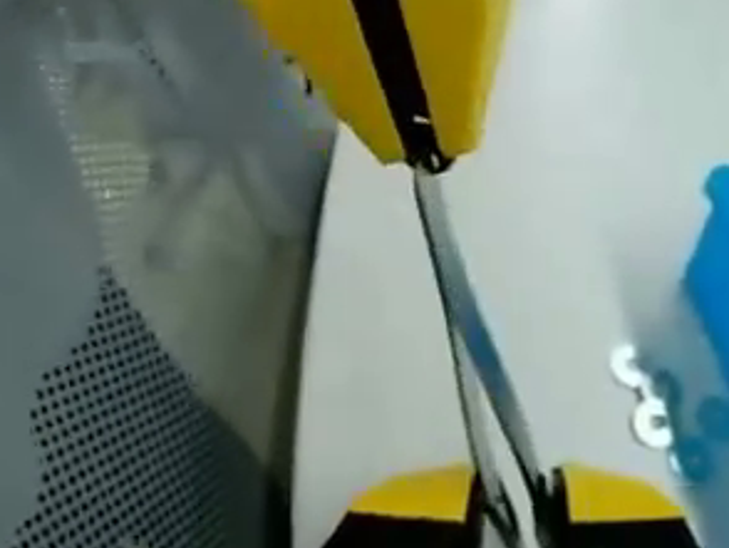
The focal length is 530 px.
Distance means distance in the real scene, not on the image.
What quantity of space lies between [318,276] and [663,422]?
0.452ft

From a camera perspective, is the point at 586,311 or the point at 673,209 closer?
the point at 586,311

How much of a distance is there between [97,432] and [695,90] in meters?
0.372

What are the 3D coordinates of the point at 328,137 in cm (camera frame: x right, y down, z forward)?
(-2.0, -6.9, 26.6)

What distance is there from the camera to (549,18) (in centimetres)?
35.3

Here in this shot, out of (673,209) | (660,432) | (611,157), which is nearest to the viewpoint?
(660,432)

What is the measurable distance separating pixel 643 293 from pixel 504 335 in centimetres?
6.1

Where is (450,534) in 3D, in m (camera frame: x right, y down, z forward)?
(0.011, 0.042, 0.078)

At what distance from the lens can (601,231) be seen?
21.0cm

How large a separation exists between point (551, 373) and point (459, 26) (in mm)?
142

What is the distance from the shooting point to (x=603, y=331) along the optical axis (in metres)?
0.180

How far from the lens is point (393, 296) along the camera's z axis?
20.0cm

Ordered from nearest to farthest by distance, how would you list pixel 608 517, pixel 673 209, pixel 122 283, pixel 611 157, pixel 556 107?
pixel 608 517 < pixel 122 283 < pixel 673 209 < pixel 611 157 < pixel 556 107

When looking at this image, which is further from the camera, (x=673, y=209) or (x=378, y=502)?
(x=673, y=209)

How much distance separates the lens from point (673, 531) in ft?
0.221

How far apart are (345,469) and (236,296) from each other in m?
0.084

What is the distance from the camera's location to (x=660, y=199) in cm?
21.9

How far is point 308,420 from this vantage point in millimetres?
170

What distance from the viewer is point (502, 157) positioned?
0.247 meters

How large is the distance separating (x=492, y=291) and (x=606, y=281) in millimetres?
47

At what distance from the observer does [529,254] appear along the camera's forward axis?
20.6 centimetres

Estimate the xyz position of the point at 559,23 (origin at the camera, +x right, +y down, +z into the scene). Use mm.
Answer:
(141, -190, 345)

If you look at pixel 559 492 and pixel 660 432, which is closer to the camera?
pixel 559 492
